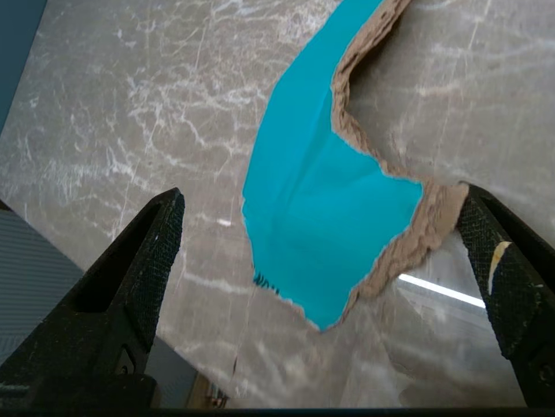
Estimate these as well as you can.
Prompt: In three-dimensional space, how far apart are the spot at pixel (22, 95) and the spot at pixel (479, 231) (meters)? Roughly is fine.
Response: The distance is about 0.64m.

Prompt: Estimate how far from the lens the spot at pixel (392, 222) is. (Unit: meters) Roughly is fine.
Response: Roughly 0.13m.

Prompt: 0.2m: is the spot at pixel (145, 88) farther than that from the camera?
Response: yes

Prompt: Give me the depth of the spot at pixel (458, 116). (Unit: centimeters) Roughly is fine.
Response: Close to 13cm.

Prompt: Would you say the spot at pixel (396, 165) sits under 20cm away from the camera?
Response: yes

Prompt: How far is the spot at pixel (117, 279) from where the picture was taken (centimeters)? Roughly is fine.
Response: Maybe 9cm.

